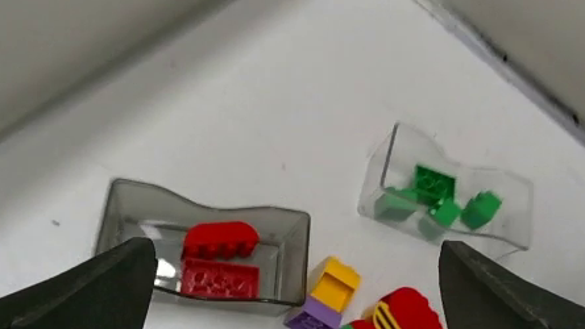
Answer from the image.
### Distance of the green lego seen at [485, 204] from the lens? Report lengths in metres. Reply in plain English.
Approximately 0.538 meters.

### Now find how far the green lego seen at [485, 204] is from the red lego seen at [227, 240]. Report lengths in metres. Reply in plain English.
Around 0.273 meters, point to point.

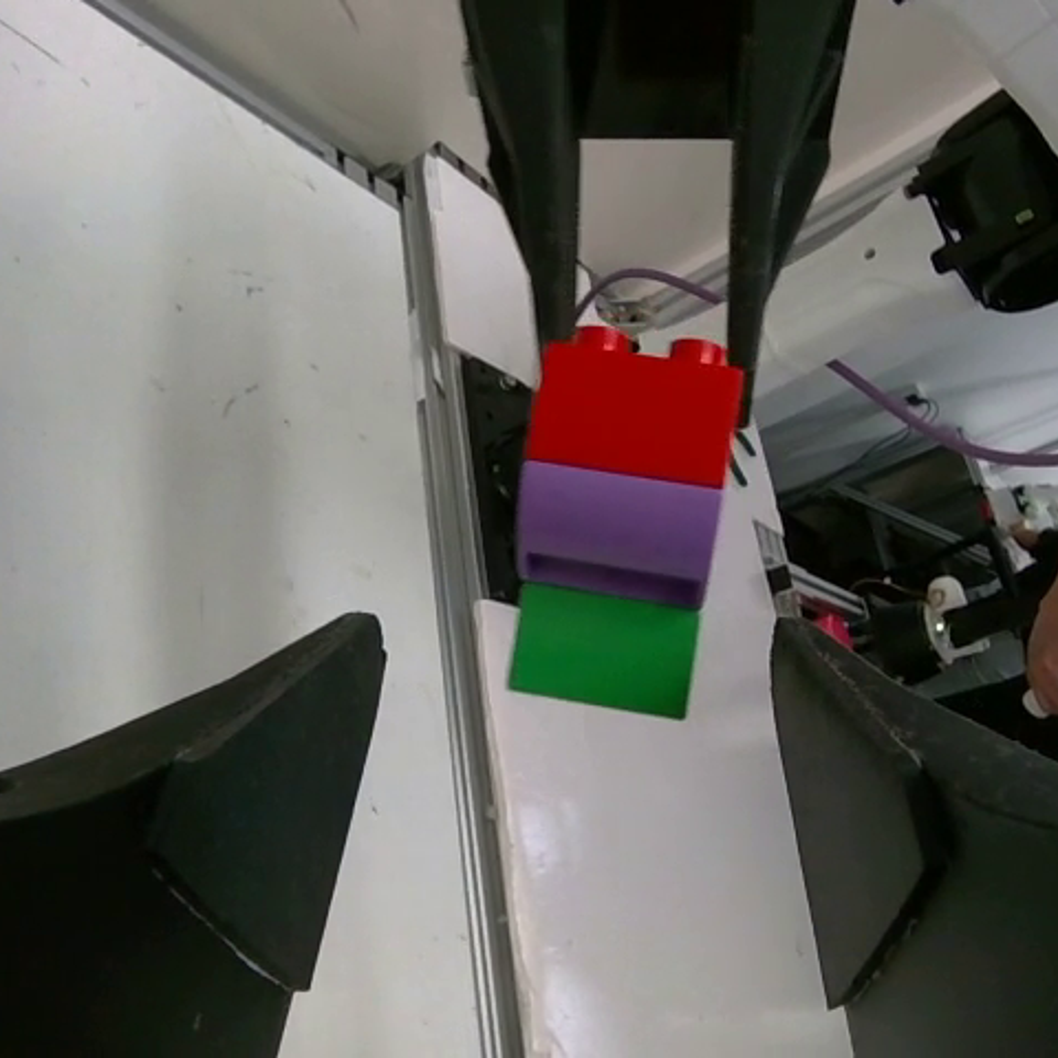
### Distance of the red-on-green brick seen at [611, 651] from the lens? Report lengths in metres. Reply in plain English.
Approximately 0.146 meters.

